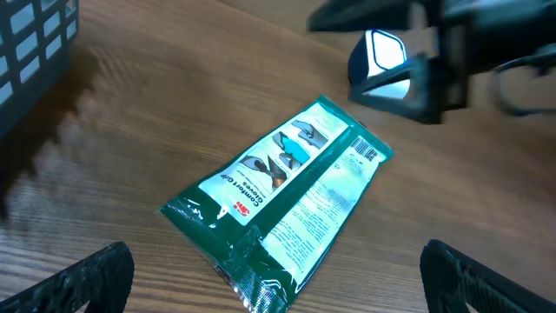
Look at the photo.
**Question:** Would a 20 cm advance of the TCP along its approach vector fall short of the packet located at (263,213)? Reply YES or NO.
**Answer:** NO

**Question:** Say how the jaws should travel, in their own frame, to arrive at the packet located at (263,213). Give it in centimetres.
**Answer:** 1.4 cm left; 9.5 cm down; 14.8 cm forward

